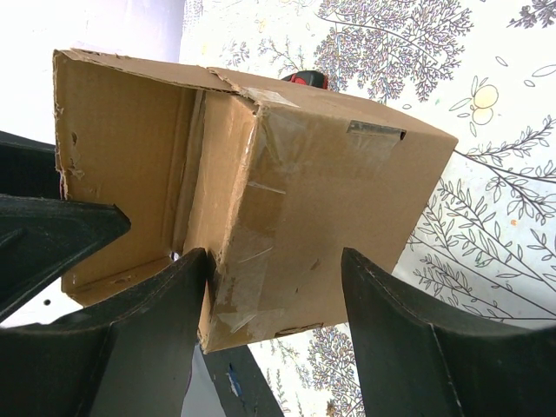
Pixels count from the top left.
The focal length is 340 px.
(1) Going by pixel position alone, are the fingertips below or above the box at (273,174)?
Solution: below
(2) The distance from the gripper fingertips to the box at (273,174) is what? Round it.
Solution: 0.05 m
